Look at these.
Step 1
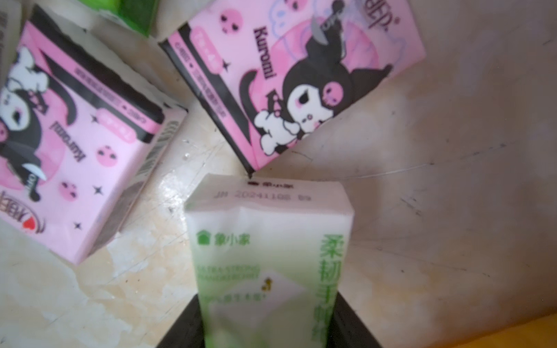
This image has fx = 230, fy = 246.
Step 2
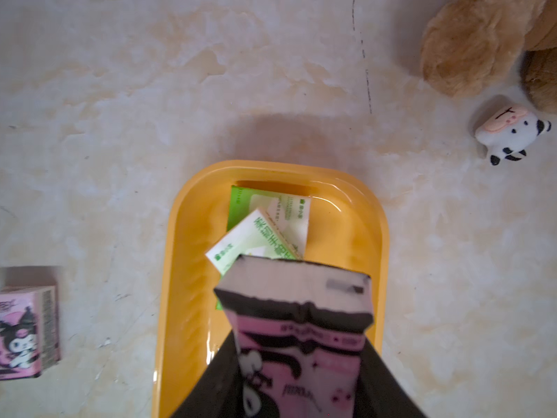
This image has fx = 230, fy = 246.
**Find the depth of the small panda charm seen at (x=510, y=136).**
21.2cm

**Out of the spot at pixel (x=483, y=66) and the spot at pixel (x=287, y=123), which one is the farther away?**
the spot at pixel (x=287, y=123)

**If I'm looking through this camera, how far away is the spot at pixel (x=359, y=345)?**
6.5cm

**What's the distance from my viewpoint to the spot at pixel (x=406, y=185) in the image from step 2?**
23.9cm

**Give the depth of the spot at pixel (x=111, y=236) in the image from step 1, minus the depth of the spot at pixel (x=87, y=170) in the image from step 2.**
-14.8cm

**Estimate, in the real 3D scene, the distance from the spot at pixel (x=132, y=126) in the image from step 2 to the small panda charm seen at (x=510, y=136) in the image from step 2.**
37.6cm

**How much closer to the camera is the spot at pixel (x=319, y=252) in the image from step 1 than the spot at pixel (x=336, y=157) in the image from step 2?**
16.7cm

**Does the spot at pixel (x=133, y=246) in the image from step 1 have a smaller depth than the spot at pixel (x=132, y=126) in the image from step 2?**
yes

